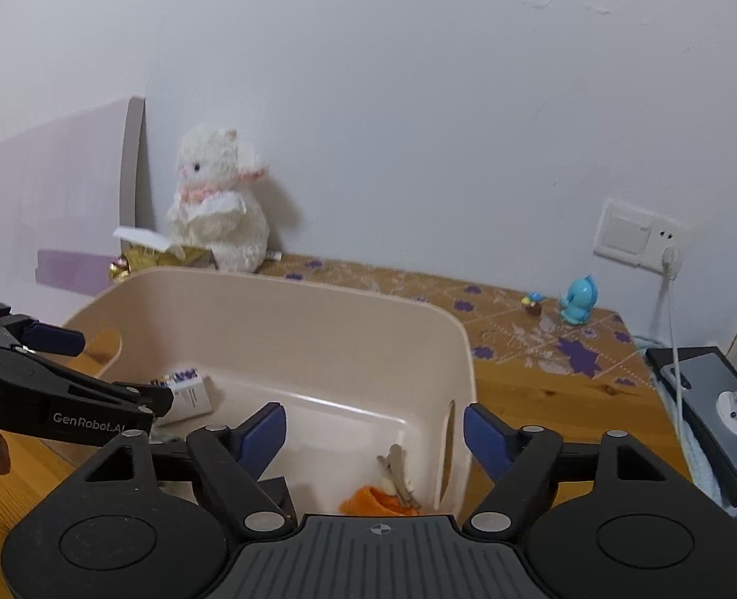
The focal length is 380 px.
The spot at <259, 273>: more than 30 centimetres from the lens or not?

Yep.

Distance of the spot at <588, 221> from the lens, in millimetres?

474 millimetres.

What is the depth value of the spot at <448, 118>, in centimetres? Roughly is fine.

46 centimetres.

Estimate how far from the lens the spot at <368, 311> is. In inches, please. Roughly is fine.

11 inches.

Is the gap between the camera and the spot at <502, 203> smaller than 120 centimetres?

Yep.

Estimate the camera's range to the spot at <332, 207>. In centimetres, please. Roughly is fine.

56 centimetres.

